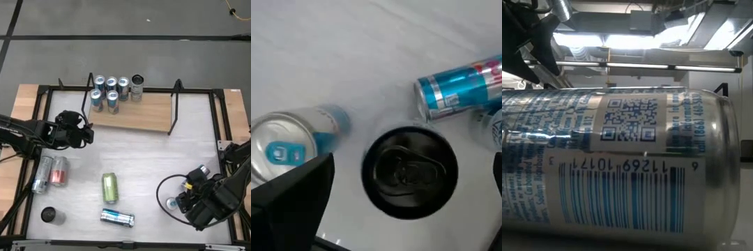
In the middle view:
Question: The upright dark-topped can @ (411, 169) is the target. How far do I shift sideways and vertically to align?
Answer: 0.001 meters to the left and 0.013 meters down.

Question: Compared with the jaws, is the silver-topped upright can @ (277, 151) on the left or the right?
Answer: Left.

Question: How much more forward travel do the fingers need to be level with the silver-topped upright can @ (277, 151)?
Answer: 0.037 meters.

